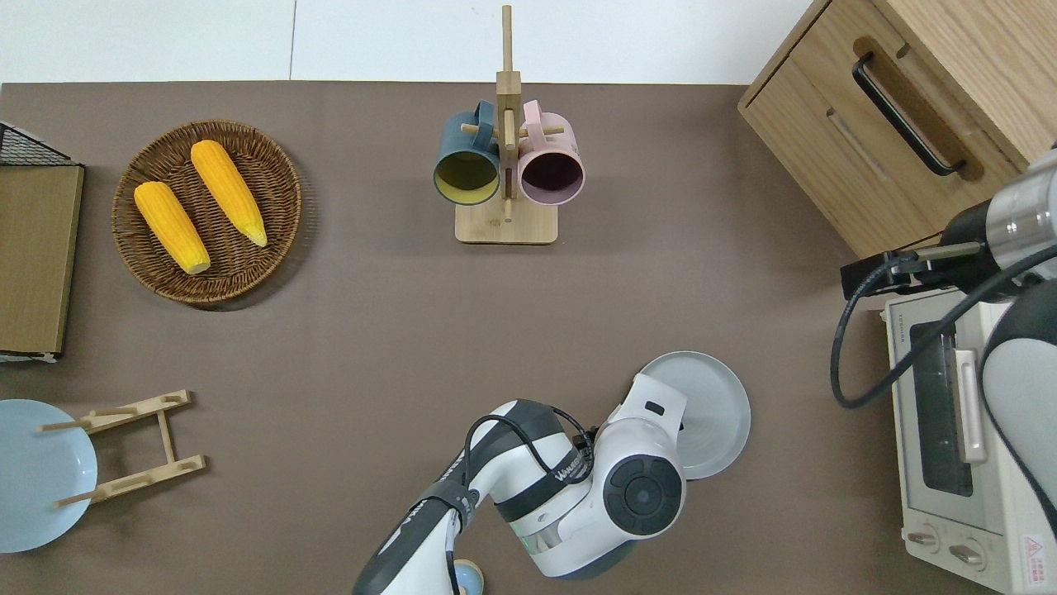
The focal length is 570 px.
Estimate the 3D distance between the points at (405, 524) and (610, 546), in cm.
18.7
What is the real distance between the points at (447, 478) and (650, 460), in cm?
17.9
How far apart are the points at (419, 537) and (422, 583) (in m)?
0.034
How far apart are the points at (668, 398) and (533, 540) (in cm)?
21.6
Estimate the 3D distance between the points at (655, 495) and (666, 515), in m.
0.019
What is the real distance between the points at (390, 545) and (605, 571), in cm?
21.6
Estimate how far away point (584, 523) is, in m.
0.514
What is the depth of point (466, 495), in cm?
49.0
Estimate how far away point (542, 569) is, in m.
0.551
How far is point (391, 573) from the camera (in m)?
0.424
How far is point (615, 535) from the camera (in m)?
0.504
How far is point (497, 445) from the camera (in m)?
0.532
